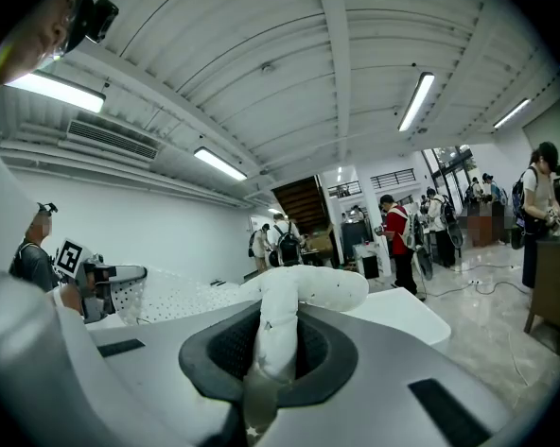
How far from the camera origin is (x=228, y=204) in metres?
3.949

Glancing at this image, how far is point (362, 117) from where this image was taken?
192.5cm

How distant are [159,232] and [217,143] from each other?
181.3 cm

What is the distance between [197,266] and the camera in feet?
8.679

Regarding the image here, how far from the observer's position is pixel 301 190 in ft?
13.431

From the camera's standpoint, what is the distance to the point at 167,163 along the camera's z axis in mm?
2019

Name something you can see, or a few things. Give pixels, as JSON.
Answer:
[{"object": "mat", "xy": [284, 312]}, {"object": "bathtub", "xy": [402, 312]}]

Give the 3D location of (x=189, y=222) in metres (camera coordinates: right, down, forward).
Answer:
(-1.916, -0.029, 2.739)

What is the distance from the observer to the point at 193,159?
84.70 inches

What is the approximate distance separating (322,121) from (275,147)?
940 millimetres

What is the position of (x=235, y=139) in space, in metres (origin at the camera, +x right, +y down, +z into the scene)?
(-0.694, -1.317, 2.001)

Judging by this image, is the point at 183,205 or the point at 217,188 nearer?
the point at 183,205

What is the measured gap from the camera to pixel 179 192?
247.0 cm

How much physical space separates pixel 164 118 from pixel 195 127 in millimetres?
417

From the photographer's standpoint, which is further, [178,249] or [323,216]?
[323,216]

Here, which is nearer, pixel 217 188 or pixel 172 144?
pixel 172 144

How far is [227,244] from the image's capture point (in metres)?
3.689

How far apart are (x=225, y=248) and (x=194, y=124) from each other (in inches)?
114.81
